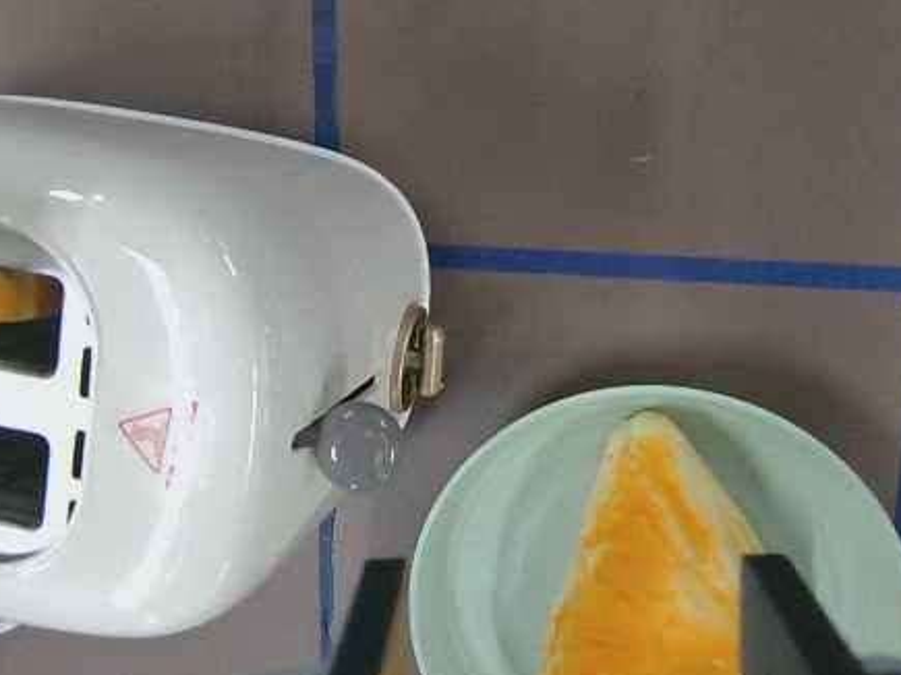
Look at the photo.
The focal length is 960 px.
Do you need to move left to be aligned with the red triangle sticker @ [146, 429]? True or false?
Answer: True
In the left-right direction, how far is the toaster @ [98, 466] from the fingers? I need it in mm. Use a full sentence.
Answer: Measured left/right from the fingertips, the toaster @ [98, 466] sits 114 mm left.
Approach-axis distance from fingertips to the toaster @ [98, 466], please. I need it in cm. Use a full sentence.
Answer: Moving straight along its axis, the tool tip reaches the level of the toaster @ [98, 466] after 8.3 cm.
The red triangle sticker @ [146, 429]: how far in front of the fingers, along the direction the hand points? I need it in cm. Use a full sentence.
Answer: Ignoring sideways offset, the red triangle sticker @ [146, 429] is ahead of the fingertips along the approach axis by 7.9 cm.
